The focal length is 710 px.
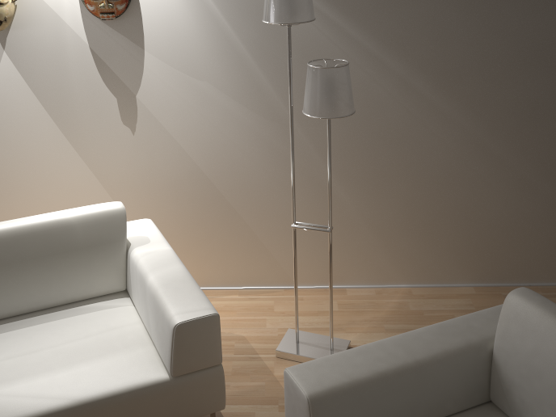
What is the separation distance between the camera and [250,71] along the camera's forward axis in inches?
130

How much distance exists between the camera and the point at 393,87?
3.34m

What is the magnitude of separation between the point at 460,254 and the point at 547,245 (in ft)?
1.39

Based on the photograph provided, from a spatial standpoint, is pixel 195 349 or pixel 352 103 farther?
pixel 352 103

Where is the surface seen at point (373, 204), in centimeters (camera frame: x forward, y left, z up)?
(358, -47, 2)

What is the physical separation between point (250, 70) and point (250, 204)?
0.68m

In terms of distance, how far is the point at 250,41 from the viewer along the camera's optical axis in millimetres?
3242

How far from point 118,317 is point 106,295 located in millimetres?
191

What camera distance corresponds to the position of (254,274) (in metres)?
3.73

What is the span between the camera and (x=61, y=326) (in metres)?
2.74

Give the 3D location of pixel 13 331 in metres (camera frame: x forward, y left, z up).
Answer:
(2.71, 1.00, -0.46)

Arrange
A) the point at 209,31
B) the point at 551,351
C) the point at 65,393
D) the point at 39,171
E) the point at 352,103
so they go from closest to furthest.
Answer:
the point at 551,351
the point at 65,393
the point at 352,103
the point at 209,31
the point at 39,171

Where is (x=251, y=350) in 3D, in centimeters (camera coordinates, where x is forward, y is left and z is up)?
(328, 12, -62)

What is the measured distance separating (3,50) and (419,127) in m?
2.03

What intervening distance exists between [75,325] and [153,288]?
36cm

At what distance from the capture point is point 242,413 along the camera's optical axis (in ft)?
9.53

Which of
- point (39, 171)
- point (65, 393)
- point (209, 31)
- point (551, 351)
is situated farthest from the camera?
point (39, 171)

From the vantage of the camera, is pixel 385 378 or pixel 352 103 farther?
pixel 352 103

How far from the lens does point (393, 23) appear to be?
3.21 m

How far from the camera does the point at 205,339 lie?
97.7 inches

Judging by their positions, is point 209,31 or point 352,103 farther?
point 209,31

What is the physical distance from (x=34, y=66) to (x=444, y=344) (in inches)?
87.6

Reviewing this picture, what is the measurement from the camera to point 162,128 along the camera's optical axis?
341cm
